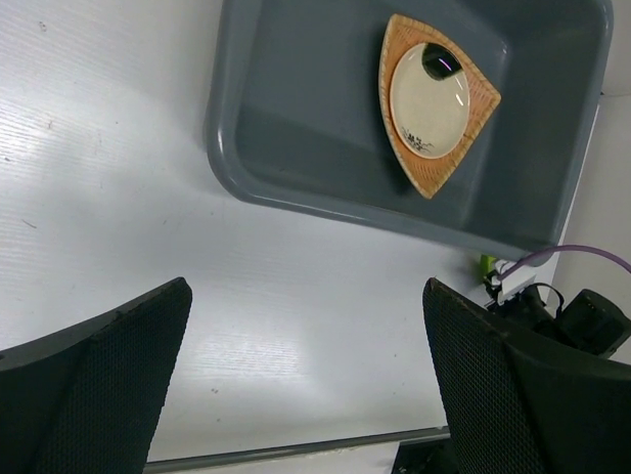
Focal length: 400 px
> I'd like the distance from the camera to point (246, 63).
I'd say 11.3 in.
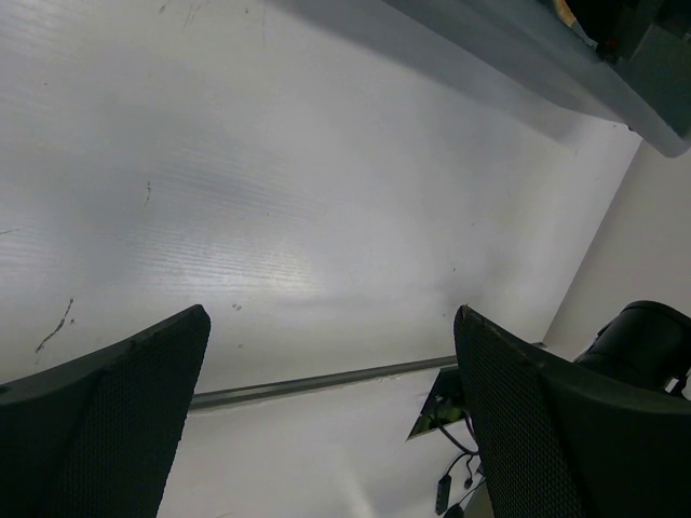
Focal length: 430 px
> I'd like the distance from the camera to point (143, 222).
I'd say 10.7 in.
